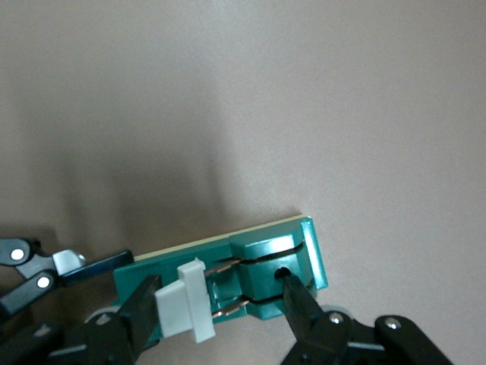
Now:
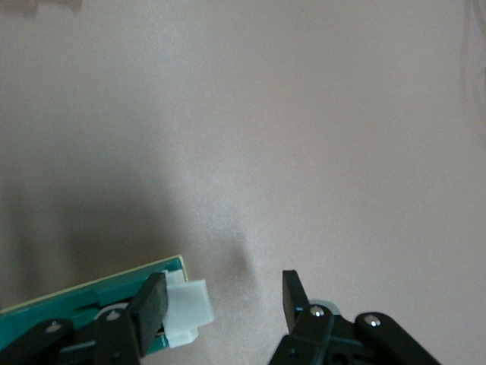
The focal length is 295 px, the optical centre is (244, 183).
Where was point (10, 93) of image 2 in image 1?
[135, 40]
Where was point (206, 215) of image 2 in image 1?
[331, 174]
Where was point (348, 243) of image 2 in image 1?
out of view
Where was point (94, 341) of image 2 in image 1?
on the gripper
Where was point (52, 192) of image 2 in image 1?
[176, 143]
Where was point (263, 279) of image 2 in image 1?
[388, 246]
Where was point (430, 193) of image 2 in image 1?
out of view
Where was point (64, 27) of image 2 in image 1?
out of view
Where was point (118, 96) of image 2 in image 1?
[239, 42]
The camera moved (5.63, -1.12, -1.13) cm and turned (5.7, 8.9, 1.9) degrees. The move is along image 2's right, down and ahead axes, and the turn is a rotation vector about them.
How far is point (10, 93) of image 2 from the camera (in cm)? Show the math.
Match in image 1: (135, 40)
Lens distortion: small
Without the rotation = (135, 40) rotated by (-5.7, -8.9, -1.9) degrees = (81, 70)
Parallax in x = 81 − 10 = 71 px
Pixels from centre = 81 − 244 = -163 px
Depth = (focal length × move right − pixels from centre × move ahead) / parallax = (295 × 5.63 − (-163) × (-1.13)) / 71 = (1660.85 − 184.19) / 71 = 1476.66 / 71 = 20.8 cm
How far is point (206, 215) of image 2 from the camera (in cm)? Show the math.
Match in image 1: (331, 174)
Lens distortion: small
Without the rotation = (331, 174) rotated by (-5.7, -8.9, -1.9) degrees = (283, 201)
Parallax in x = 283 − 206 = 77 px
Pixels from centre = 283 − 244 = 39 px
Depth = (focal length × move right − pixels from centre × move ahead) / parallax = (295 × 5.63 − 39 × (-1.13)) / 77 = (1660.85 − (-44.07)) / 77 = 1704.92 / 77 = 22.1 cm
